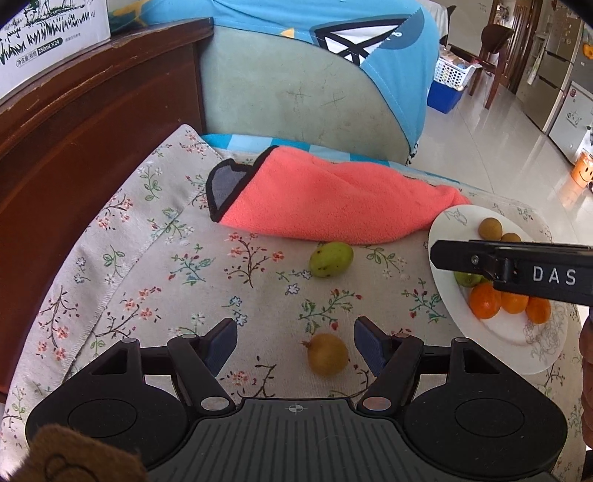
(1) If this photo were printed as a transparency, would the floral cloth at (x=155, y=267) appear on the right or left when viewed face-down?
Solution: right
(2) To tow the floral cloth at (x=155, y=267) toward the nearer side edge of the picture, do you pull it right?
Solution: no
